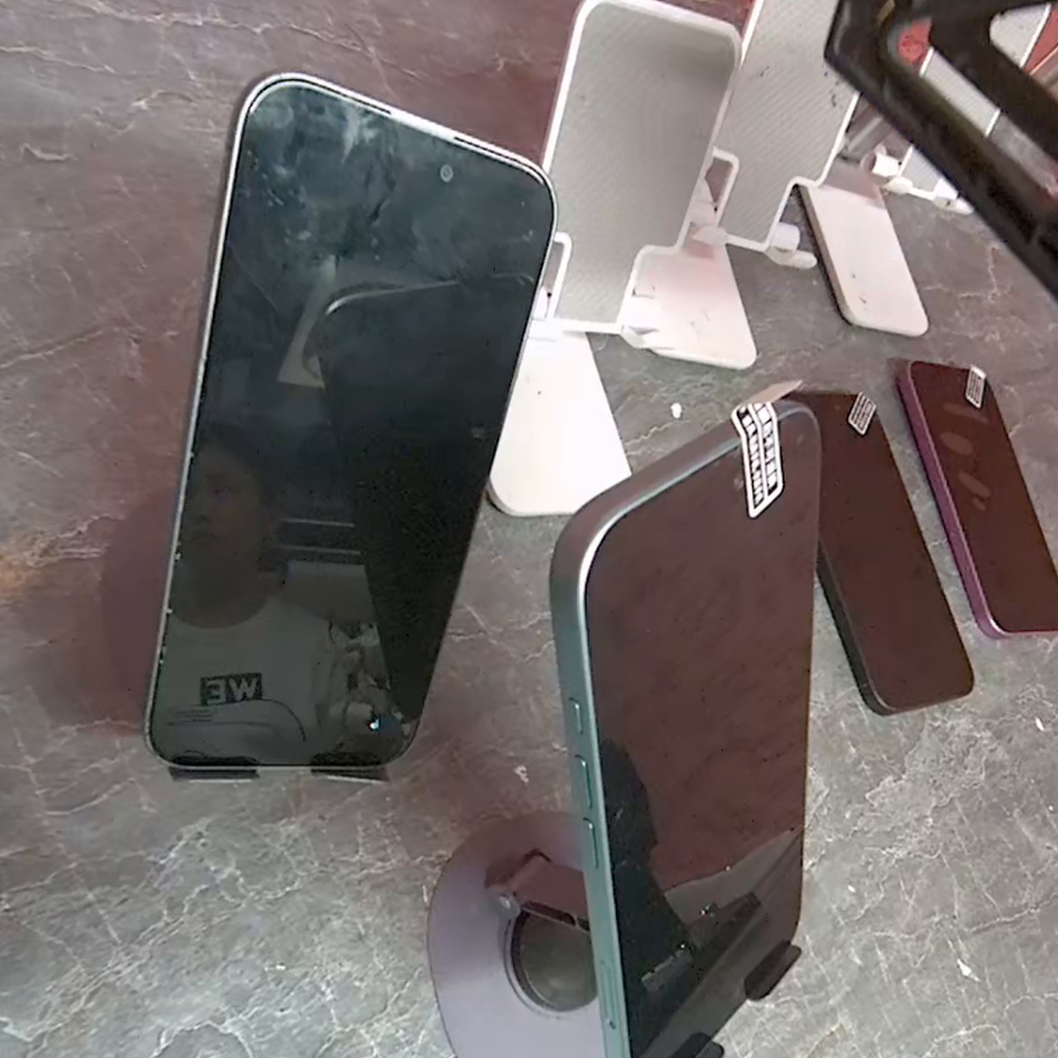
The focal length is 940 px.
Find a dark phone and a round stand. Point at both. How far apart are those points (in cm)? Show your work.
Dark phone: at (993, 527), depth ~ 48.7 cm
Round stand: at (529, 1055), depth ~ 28.1 cm
Gap in the image plane ~ 29.5 cm
Depth gap = 48.7 - 28.1 = 20.6 cm
Distance = sqrt(gap in the image plane**2 + depth gap**2) = sqrt(29.5**2 + 20.6**2) = 36.0 cm
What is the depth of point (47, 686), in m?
0.254
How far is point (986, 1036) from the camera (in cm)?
37.1
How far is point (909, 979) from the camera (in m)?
0.364
